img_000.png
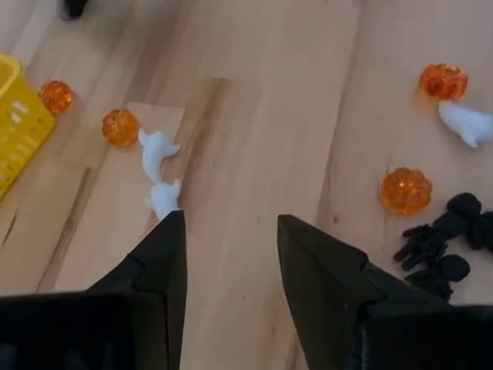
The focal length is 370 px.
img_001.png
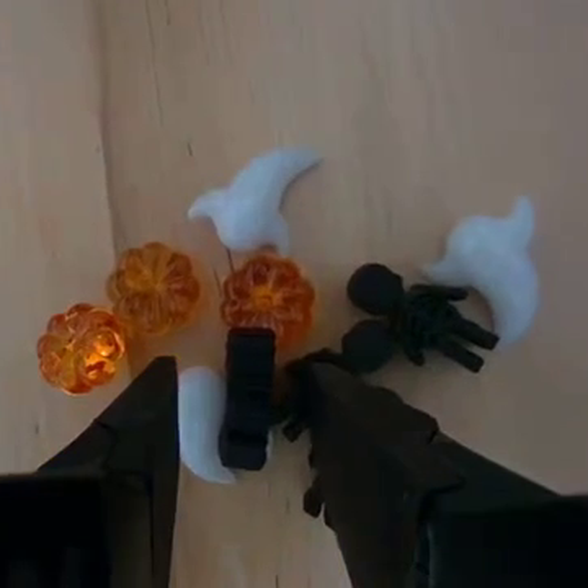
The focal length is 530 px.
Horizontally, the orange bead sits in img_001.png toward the left.
